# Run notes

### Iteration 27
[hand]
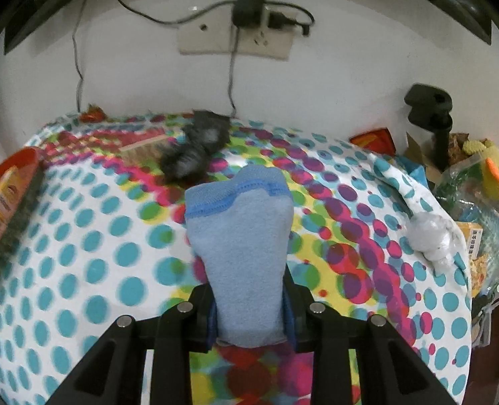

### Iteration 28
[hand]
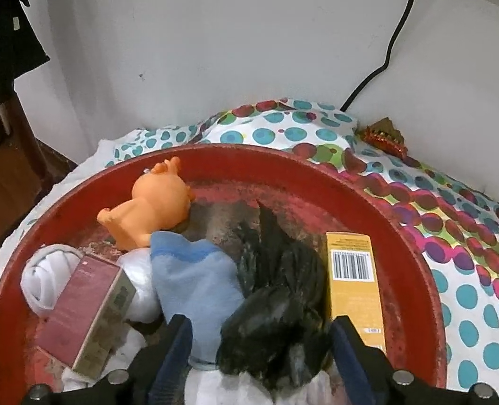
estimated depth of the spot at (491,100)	0.231 metres.
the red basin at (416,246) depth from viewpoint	0.185 metres.
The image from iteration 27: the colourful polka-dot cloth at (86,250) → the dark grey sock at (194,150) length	0.146 metres.
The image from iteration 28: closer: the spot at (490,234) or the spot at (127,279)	The spot at (127,279).
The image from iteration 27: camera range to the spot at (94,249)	0.141 metres.
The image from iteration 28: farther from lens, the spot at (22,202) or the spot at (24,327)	The spot at (22,202).
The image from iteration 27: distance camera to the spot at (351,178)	0.243 metres.
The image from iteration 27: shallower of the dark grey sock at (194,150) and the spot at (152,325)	The spot at (152,325).
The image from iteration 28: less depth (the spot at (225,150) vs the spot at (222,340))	The spot at (222,340).
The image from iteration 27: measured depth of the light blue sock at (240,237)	0.089 metres.
